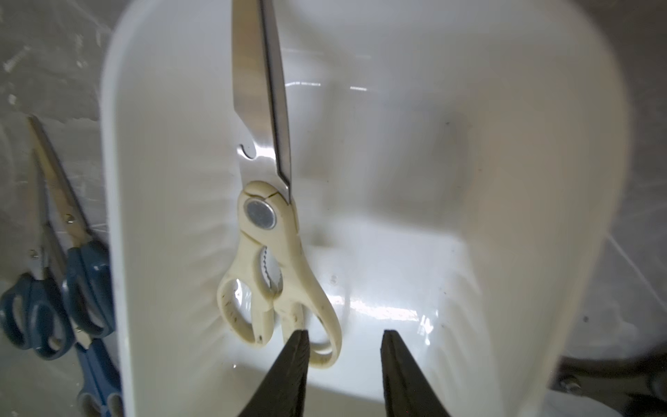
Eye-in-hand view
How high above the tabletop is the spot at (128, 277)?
0.064 meters.

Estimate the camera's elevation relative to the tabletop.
0.141 meters.

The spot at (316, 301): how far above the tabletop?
0.034 meters.

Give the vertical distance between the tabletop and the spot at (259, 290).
0.031 meters.

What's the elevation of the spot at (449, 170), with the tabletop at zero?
0.000 meters.

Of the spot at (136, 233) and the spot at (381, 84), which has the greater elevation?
The spot at (136, 233).

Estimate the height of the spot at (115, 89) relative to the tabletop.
0.068 meters.

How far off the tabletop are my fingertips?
0.060 meters.

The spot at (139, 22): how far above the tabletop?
0.068 meters.

